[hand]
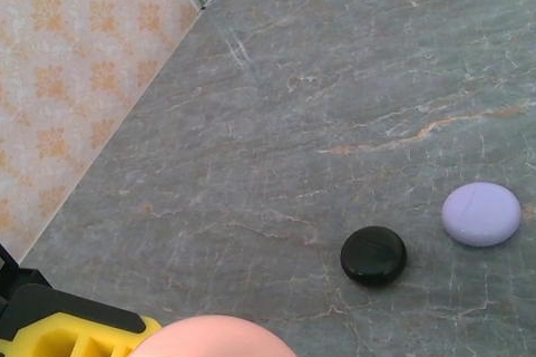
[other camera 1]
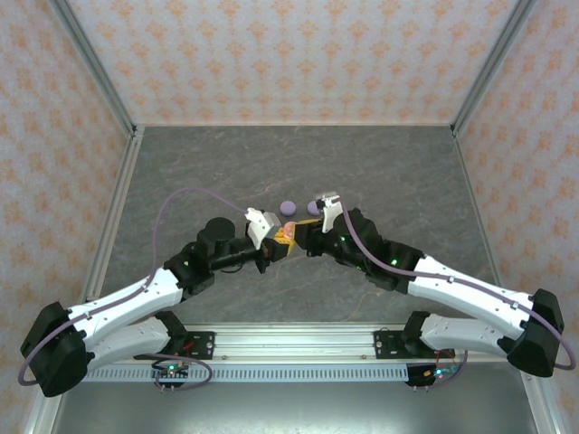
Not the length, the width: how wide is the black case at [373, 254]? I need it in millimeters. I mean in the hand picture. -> Roughly 47mm
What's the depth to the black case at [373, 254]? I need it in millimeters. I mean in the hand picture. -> Roughly 327mm
